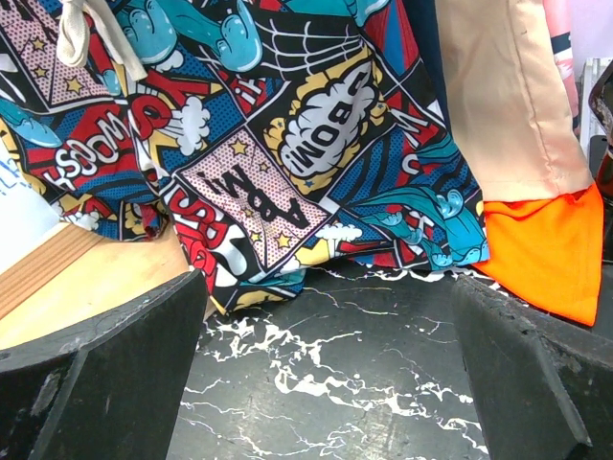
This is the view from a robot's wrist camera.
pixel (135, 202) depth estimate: 52.5 cm
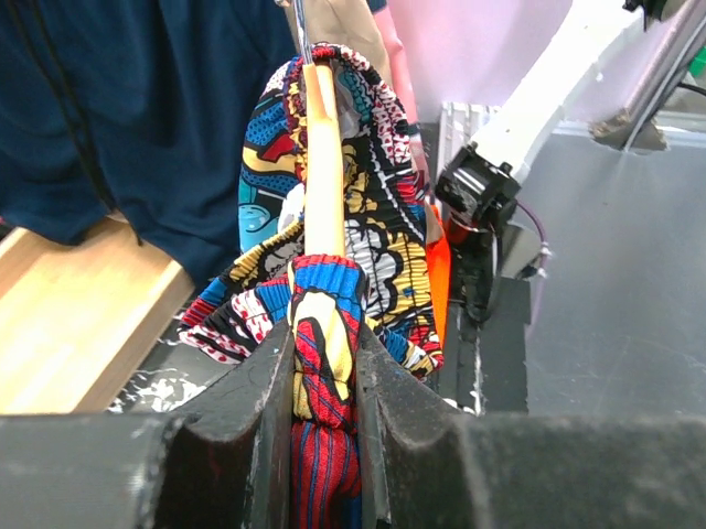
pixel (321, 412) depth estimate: 10.5 cm
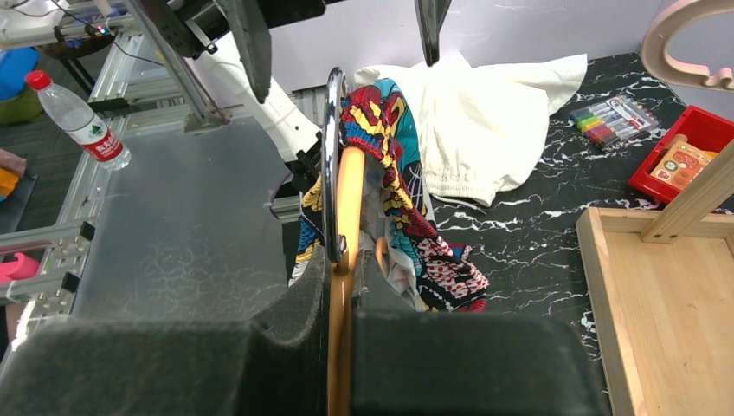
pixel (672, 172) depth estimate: 63.8 cm
